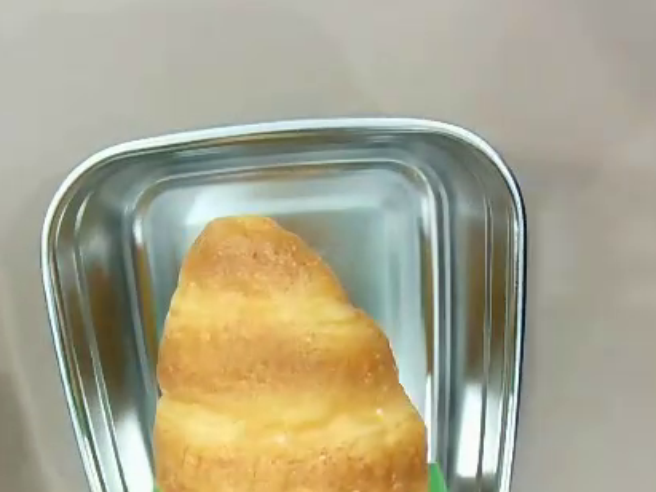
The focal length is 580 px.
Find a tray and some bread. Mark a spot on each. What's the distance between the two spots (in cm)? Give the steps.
Tray: at (409, 206), depth ≈ 19.0 cm
Bread: at (291, 470), depth ≈ 9.6 cm
Difference across the image ≈ 7.6 cm
Depth difference = 19.0 - 9.6 = 9.4 cm
Straight-line distance = √(difference across the image² + depth difference²) = √(7.6² + 9.4²) = 12.1 cm
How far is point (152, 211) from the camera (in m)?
0.190
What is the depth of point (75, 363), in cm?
15.3
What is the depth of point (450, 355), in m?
0.200
